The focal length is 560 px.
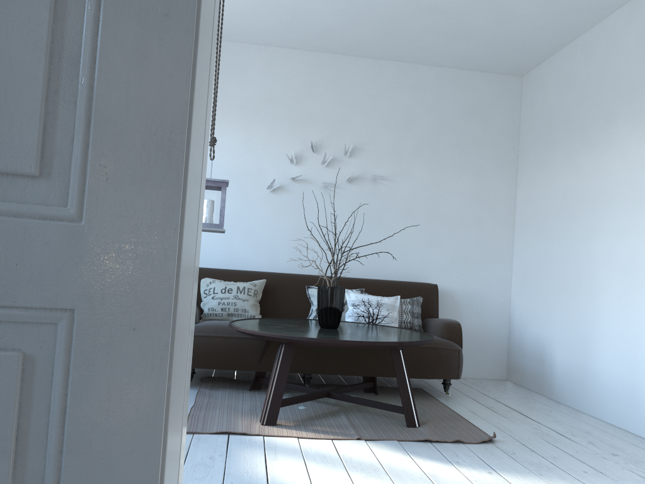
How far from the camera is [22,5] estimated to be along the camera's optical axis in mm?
718

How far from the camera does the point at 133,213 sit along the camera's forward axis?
2.47 ft

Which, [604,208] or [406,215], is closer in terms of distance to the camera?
[604,208]

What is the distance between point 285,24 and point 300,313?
232 centimetres

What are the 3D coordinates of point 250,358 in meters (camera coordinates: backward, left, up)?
(-3.81, 0.49, -0.72)

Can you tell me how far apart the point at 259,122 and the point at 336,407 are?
257cm

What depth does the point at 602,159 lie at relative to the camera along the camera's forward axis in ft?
12.9

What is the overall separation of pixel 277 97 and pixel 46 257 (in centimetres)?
439

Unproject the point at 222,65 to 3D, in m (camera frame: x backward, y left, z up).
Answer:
(-4.84, 0.87, 1.62)

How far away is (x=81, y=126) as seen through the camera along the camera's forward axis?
737 mm

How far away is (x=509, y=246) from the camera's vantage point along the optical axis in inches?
202

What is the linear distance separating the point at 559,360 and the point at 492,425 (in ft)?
3.88

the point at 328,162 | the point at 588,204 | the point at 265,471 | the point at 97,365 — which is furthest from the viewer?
the point at 328,162

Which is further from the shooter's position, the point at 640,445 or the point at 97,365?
the point at 640,445

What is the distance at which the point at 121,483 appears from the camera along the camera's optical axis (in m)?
0.74

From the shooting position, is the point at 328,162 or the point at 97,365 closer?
the point at 97,365

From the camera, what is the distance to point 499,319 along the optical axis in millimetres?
5099

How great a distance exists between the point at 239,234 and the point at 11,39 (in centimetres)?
411

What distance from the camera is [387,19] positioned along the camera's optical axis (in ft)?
14.0

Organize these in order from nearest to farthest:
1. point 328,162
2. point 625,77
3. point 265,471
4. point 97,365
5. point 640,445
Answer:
point 97,365, point 265,471, point 640,445, point 625,77, point 328,162

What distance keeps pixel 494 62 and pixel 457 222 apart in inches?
56.6

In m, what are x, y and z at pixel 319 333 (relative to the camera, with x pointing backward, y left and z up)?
(-3.23, 0.02, -0.47)

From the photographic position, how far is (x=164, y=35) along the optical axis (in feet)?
2.52
